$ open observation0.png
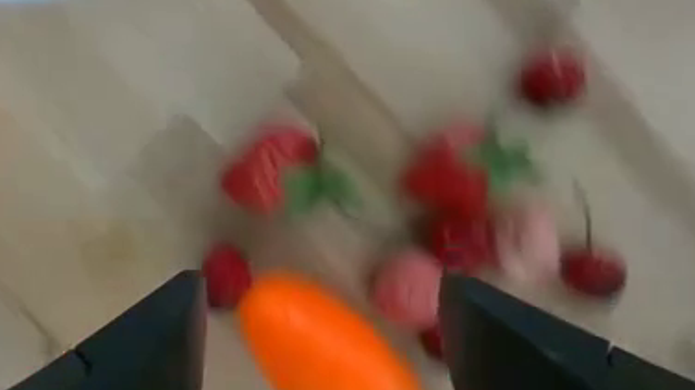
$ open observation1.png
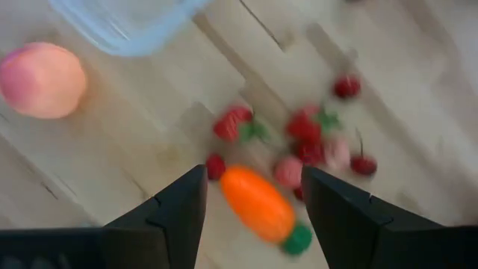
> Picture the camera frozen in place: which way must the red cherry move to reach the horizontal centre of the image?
Left.
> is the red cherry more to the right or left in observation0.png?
Right.
